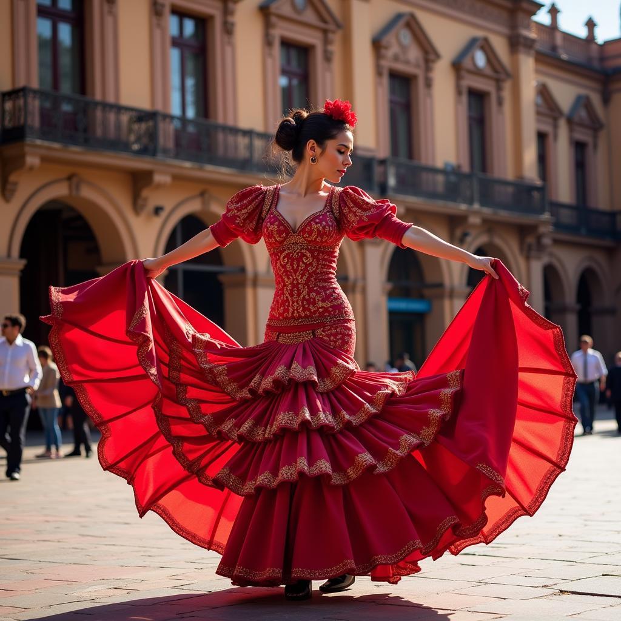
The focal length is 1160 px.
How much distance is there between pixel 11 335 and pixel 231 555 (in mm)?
7873

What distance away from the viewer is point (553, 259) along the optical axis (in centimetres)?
3316

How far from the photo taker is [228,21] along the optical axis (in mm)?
22672

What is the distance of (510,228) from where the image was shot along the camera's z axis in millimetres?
29734

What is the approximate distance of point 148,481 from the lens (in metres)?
5.24

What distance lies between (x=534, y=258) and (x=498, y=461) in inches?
1039

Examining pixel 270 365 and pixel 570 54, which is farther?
pixel 570 54

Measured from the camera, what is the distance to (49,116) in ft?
62.1

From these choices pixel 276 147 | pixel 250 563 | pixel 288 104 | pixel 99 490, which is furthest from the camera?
pixel 288 104

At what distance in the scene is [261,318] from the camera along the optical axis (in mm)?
22656

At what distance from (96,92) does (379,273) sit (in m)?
8.30

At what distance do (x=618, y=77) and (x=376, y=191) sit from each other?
14718 millimetres

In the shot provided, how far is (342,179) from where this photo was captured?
78.8ft

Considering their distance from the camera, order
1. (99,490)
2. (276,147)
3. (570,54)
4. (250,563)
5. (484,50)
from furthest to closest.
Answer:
(570,54) → (484,50) → (99,490) → (276,147) → (250,563)

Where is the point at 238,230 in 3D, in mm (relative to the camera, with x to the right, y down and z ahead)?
(-342, -380, 5496)

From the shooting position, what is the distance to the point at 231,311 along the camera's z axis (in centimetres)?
2291

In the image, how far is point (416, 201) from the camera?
25.9 m

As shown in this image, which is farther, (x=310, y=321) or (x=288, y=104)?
(x=288, y=104)

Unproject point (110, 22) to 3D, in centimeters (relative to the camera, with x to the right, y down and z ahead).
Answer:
(-350, -504, 2033)

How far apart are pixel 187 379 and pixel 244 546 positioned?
927 millimetres

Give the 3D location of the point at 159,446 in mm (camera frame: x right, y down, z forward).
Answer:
(-685, 616, 5289)

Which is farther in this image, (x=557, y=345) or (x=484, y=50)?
(x=484, y=50)

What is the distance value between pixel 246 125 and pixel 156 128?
3.23 meters
